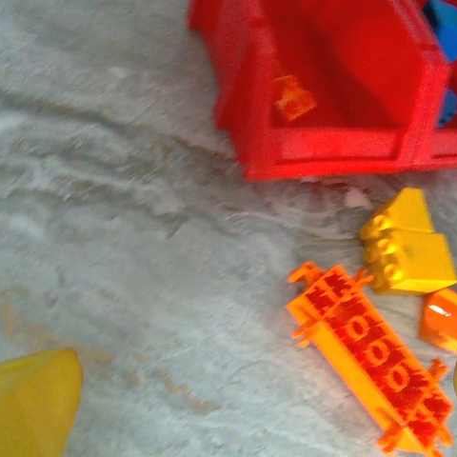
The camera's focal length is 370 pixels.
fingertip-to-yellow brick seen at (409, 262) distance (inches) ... 6
